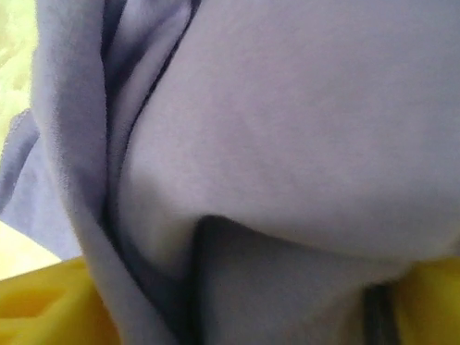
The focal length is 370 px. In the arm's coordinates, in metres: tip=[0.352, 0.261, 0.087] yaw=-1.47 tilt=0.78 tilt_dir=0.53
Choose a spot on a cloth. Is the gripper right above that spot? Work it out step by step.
Cloth: at (293, 95)
Spot straight below the gripper: (262, 264)
Gap right in the image: about 0.019 m
Gap up in the image: about 0.032 m
Image right, in the arm's axes = (cos(yaw), sin(yaw)) = (cos(-1.47), sin(-1.47)) = (0.101, -0.995)
Image up, in the arm's axes = (-sin(yaw), cos(yaw)) = (0.995, 0.101)
Move = gap right * image right + gap up * image up = 0.019 * (0.101, -0.995) + 0.032 * (0.995, 0.101) = (0.034, -0.016) m
New position = tip + move = (0.352, 0.261) + (0.034, -0.016) = (0.386, 0.245) m
Length of the move = sqrt(0.034^2 + (-0.016)^2) = 0.038 m
Lined up (within 0.02 m)? 0.038 >= 0.02, so no
